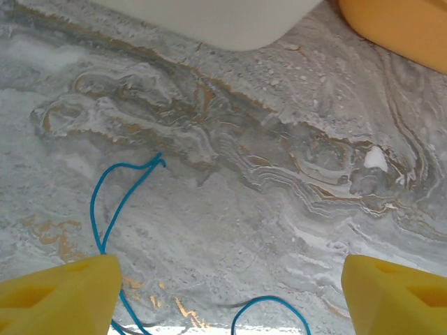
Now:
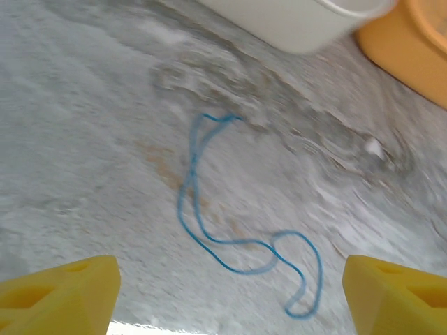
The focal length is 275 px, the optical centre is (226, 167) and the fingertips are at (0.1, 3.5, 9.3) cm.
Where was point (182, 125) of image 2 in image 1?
[89, 183]
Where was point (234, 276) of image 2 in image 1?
out of view
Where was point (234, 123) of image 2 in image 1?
[165, 165]
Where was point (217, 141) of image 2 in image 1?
[143, 196]
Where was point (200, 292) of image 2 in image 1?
out of view
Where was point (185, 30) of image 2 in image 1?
[77, 44]
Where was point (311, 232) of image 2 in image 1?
[292, 292]
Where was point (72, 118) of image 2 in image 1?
out of view
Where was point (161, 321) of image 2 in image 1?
out of view
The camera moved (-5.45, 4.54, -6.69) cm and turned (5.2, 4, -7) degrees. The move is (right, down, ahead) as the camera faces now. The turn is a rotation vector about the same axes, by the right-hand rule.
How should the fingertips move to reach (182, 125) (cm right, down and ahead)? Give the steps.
Same point in image 1: (89, 183)
Lens distortion: small
Without the rotation = (89, 183) rotated by (-5.2, -4, 7) degrees = (61, 190)
Disparity in x = 61 − 182 = -121 px
Pixels from centre = 61 − 226 = -165 px
Depth = (focal length × move right − pixels from centre × move ahead) ÷ disparity = (275 × (-5.45) − (-165) × (-6.69)) ÷ (-121) = (-1498.75 − 1103.85) ÷ (-121) = -2602.6 ÷ (-121) = 21.5 cm
Right of the camera = (x − centre x) × depth ÷ focal length = (182 − 226) × 21.5 ÷ 275 = -3.4 cm
Down from the camera = (y − centre y) × depth ÷ focal length = (125 − 167) × 21.5 ÷ 275 = -3.3 cm
Offset = (right, down, depth) − fingertips = (-3.4, -3.3, 21.5) − (0.1, 3.5, 9.3) = (-3.5, -6.8, 12.2) cm
Between the fingers? no
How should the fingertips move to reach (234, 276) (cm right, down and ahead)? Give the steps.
Same point in image 1: out of view, so can't triangulate
Estimated depth ≈ 21.3 cm
Right of the camera = (x − centre x) × depth ÷ focal length = (234 − 226) × 21.3 ÷ 275 = 0.6 cm
Down from the camera = (y − centre y) × depth ÷ focal length = (276 − 167) × 21.3 ÷ 275 = 8.4 cm
Offset = (right, down, depth) − fingertips = (0.6, 8.4, 21.3) − (0.1, 3.5, 9.3) = (0.5, 4.9, 12.0) cm
Between the fingers? no
